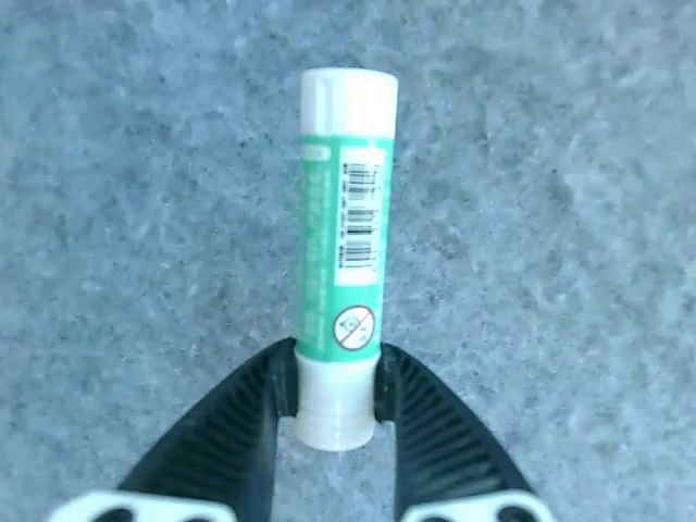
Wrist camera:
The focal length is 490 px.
<question>The spot at pixel [436, 323]: less than 7 cm from camera? Write 1 for yes and 0 for no.</question>
<answer>0</answer>
<question>In this image, is the spot at pixel [224, 235] over 32 cm away from the camera? Write 1 for yes and 0 for no.</question>
<answer>0</answer>
<question>Estimate how far from the lens the spot at pixel [611, 261] is. (Unit: centimetres)</question>
<answer>The spot at pixel [611, 261] sits about 15.8 cm away.</answer>
